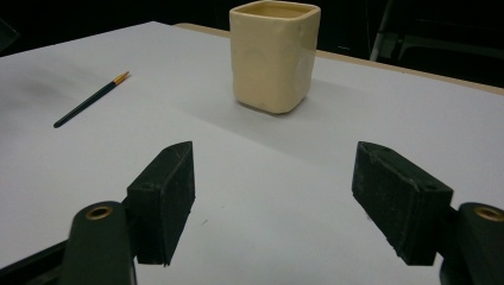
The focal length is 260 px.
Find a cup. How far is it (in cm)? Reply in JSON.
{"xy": [273, 26], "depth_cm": 24.8}
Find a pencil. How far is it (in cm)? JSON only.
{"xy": [107, 88], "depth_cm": 36.5}
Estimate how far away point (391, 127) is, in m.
0.297
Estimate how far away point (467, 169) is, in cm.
24.2
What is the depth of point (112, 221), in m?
0.060
